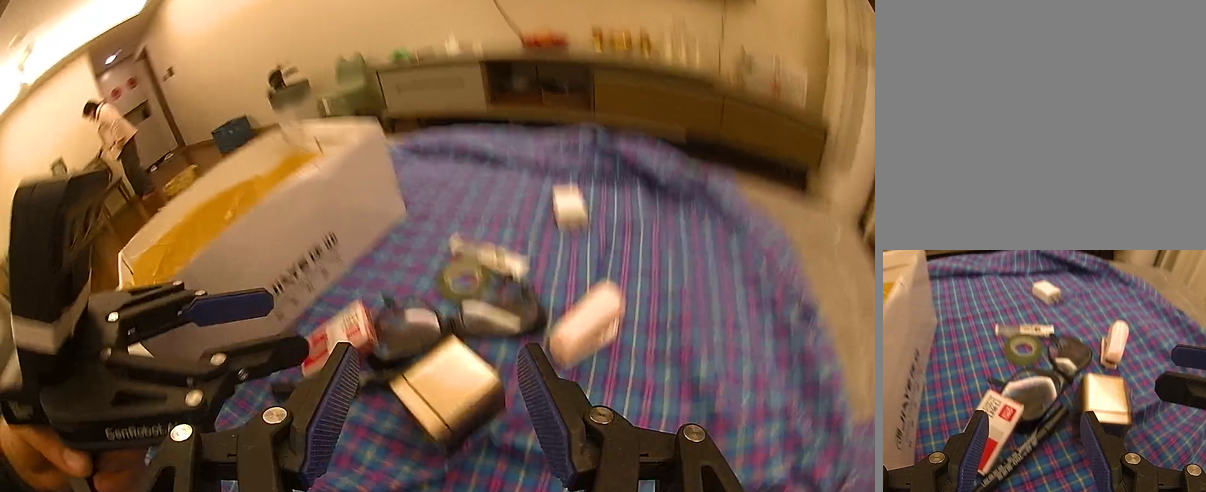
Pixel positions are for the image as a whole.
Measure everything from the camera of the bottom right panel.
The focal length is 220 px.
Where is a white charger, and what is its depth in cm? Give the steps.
Pixel: (1047, 292)
Opposite edges: (1032, 283), (1059, 300)
Span in the image = sqrt((1059 - 1032)^2 + (300 - 283)^2) = 32 px
Real span ≈ 5.4 cm
Depth = focal length * real span / span in the image = 220 * 5.4 / 32 = 37.1 cm
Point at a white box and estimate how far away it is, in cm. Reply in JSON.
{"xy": [900, 350], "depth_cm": 16.4}
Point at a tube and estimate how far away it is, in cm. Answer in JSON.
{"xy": [1024, 329], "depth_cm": 29.2}
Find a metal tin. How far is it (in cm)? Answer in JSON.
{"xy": [1104, 402], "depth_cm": 18.1}
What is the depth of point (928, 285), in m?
0.239
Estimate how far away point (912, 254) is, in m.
0.203
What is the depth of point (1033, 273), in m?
0.424
